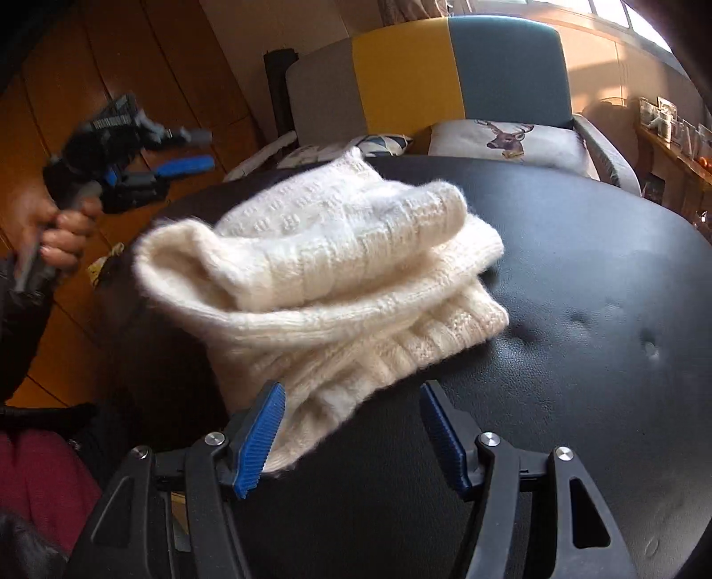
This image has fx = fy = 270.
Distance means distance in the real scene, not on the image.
d(the spot at (294, 117), the spot at (543, 146)) = 103.9 cm
distant one of the spot at (294, 117), the spot at (202, 360) = The spot at (294, 117)
the spot at (452, 109) camera distance = 68.8 cm
greater camera distance (the spot at (443, 436), the spot at (460, 291)) = The spot at (460, 291)
estimated depth of the spot at (543, 146) = 47.9 cm
true distance the spot at (443, 436) to the spot at (452, 109) = 99.4 cm
